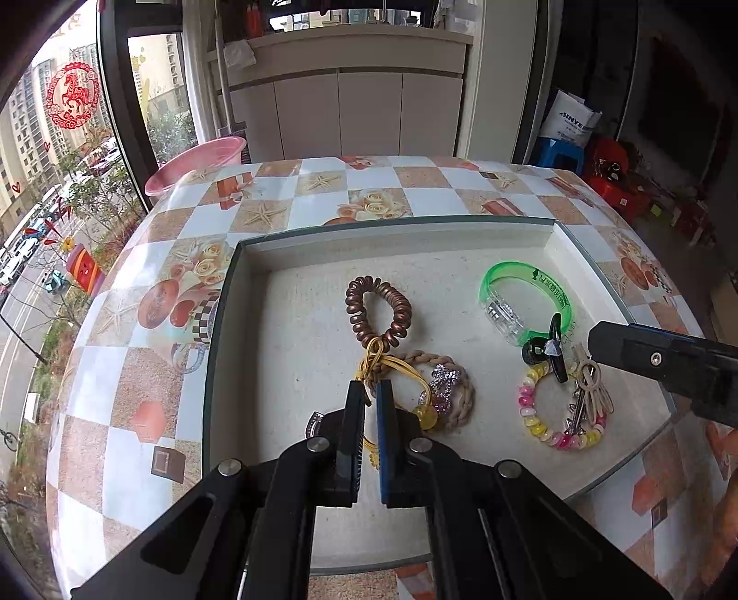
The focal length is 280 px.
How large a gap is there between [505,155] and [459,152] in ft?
0.779

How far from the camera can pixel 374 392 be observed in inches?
6.04

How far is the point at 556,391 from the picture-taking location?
0.505ft

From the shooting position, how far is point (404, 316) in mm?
174

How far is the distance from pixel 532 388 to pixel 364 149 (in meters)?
1.410

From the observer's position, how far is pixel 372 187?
1.021 feet

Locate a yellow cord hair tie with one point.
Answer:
[392,362]

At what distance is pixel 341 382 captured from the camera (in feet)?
0.540

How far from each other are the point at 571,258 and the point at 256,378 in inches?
11.01

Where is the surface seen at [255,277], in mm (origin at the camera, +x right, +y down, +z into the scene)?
(-93, -30, 211)

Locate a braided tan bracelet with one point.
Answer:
(460, 391)

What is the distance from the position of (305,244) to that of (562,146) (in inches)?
64.00

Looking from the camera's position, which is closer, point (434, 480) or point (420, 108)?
point (434, 480)

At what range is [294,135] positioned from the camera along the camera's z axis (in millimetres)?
1135

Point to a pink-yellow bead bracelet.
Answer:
(552,415)

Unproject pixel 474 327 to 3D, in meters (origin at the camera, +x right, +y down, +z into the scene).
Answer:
(0.070, 0.008, 0.187)

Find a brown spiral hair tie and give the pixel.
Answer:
[377, 308]

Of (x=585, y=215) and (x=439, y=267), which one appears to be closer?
(x=439, y=267)

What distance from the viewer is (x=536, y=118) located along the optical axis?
3.164 ft

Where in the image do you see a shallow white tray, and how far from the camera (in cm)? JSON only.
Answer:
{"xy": [258, 259], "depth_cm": 20.7}

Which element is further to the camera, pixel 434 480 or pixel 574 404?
pixel 574 404

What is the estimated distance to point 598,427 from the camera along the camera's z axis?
0.129 m

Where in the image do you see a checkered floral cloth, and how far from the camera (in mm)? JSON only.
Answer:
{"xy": [324, 193], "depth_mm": 303}
